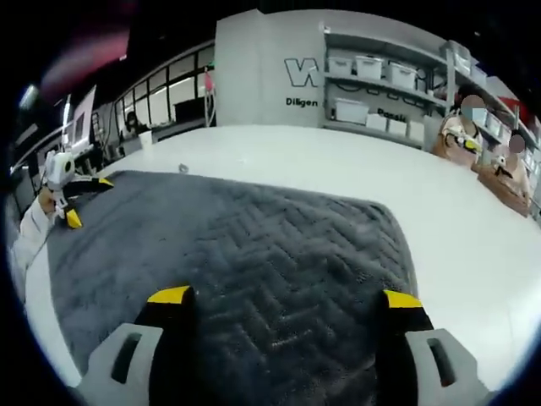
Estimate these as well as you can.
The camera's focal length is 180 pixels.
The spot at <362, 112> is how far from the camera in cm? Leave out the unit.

170.6

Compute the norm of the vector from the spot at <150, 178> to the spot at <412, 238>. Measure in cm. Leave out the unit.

44.9

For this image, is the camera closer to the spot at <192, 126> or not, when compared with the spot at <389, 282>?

no

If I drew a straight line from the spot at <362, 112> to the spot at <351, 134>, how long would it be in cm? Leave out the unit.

142.0

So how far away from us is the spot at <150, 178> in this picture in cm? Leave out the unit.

29.8

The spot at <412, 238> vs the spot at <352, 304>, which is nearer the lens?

spot at <352, 304>

